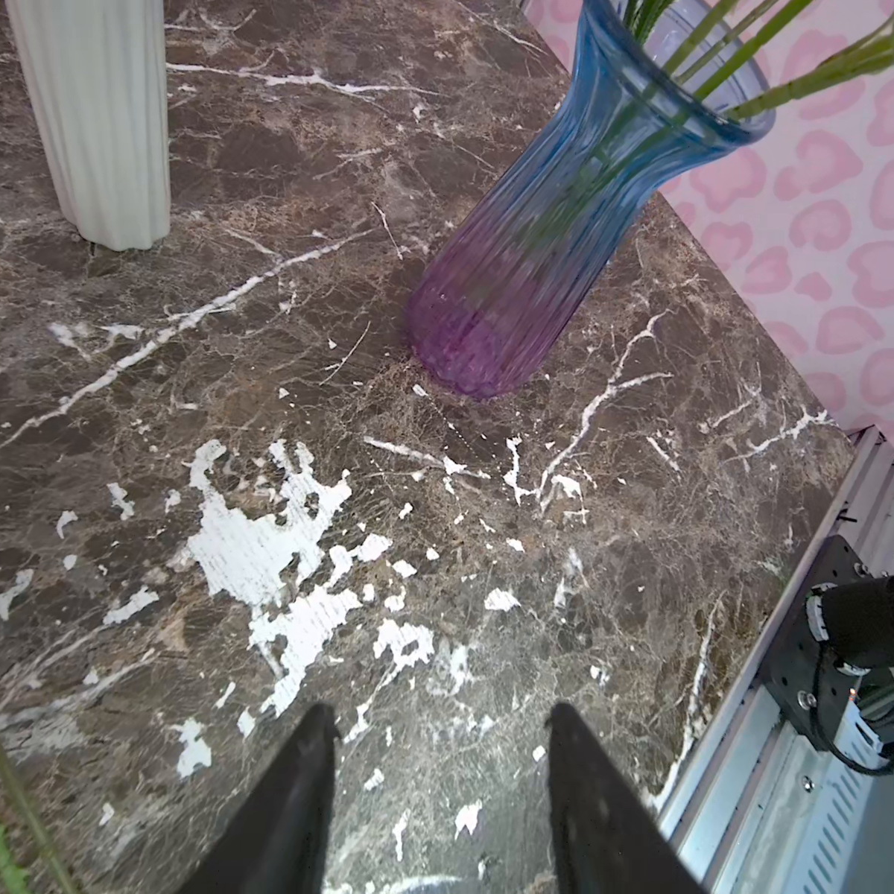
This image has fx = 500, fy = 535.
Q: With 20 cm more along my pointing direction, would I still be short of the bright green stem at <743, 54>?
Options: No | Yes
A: No
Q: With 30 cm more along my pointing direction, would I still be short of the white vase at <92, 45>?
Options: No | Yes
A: No
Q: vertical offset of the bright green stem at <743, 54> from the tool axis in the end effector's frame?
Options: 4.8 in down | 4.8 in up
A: 4.8 in up
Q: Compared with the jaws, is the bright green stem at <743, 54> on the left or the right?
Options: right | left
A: right
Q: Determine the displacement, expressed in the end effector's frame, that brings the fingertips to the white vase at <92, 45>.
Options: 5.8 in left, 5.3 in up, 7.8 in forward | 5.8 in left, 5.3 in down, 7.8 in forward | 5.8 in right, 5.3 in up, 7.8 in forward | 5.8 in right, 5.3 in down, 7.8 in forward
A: 5.8 in left, 5.3 in up, 7.8 in forward
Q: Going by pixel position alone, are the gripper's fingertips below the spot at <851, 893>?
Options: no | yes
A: no
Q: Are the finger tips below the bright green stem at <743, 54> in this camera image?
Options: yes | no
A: yes
